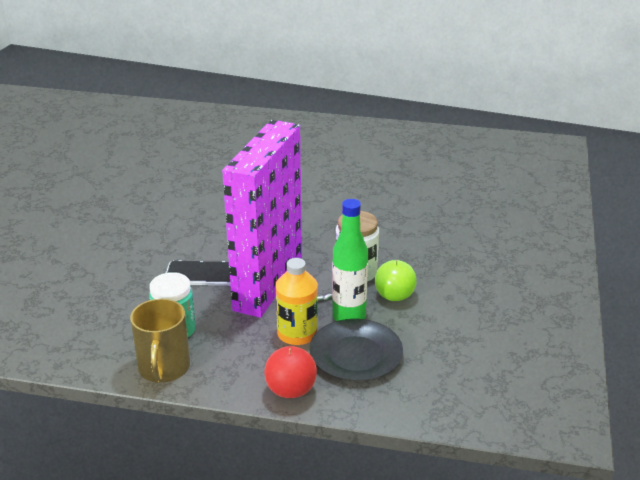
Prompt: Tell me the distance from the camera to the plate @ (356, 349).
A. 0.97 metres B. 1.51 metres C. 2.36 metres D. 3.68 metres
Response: B.

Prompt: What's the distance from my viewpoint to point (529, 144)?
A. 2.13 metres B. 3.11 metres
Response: A.

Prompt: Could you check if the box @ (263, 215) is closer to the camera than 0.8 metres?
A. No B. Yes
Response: A.

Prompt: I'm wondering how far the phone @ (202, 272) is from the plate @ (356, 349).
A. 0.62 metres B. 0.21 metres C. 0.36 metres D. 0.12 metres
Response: C.

